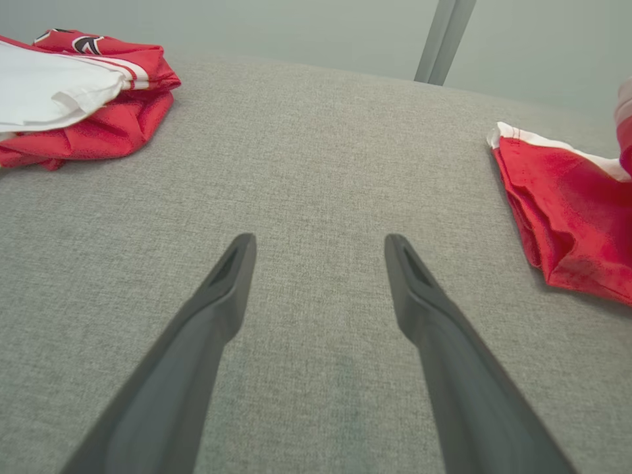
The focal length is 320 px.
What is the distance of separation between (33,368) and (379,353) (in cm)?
15.2

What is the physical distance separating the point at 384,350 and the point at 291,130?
0.18 m

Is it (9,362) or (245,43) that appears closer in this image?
(9,362)

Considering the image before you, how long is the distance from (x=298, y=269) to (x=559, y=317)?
5.66 inches

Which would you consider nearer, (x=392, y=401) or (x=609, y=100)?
(x=392, y=401)

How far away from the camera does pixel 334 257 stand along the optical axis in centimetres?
18.1

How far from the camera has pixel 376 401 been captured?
14.2cm

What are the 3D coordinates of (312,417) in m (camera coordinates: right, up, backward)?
(-0.001, -0.076, -0.136)

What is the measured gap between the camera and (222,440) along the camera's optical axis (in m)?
0.13

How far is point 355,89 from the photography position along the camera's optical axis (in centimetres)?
33.7

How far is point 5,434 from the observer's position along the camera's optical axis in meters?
0.12

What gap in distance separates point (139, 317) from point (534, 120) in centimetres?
40.5

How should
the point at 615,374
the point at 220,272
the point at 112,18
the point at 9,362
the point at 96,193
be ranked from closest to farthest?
the point at 220,272, the point at 9,362, the point at 615,374, the point at 96,193, the point at 112,18

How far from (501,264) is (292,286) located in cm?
12.4

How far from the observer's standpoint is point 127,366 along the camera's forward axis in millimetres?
137

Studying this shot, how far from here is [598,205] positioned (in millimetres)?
206

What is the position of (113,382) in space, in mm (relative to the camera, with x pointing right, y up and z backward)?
(-85, -61, -133)

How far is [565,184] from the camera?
219mm

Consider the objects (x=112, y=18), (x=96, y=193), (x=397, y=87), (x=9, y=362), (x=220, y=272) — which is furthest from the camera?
(x=112, y=18)

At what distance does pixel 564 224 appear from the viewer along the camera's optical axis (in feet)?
0.63

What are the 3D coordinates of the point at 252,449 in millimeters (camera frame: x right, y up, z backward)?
(-25, -84, -127)

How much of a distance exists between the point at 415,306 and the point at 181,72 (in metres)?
0.34

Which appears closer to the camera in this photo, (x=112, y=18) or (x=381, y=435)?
(x=381, y=435)
